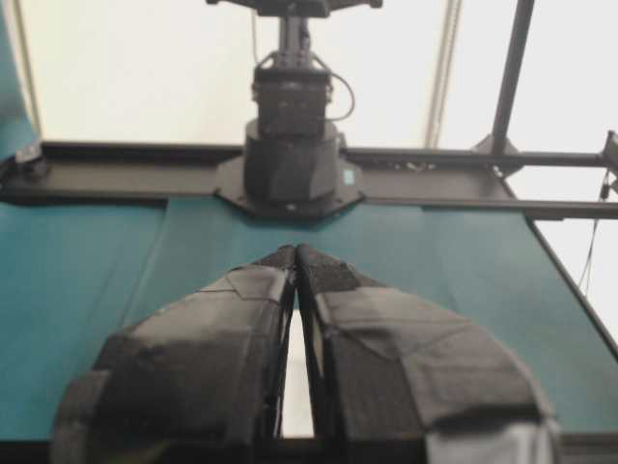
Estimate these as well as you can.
Input: Please estimate how far the spot at x=61, y=86 lies from the spot at x=67, y=190. Give it in m. Digits only.
Output: 0.68
Input: Give me the range from the camera to the spot at x=402, y=202. Give it in m. Digits only.
Output: 0.85
Input: Let me know the depth of the spot at x=200, y=46. Give it in m. Digits only.
Output: 1.37
Input: I'd like the distance from the camera to the spot at x=182, y=100. Give it in m. Digits only.
Output: 1.44
Input: Can you tell how far the spot at x=508, y=293 is from the camera in m? Digits only.
Output: 0.69
Input: What's the camera's distance to the spot at x=67, y=190 in m? Digits only.
Output: 0.85
Input: Let me know the depth of the spot at x=614, y=80. Give it in m. Digits only.
Output: 1.33
Input: Find out if the spot at x=61, y=86 is farther than 0.85 metres from the camera
Reply YES or NO.
Output: YES
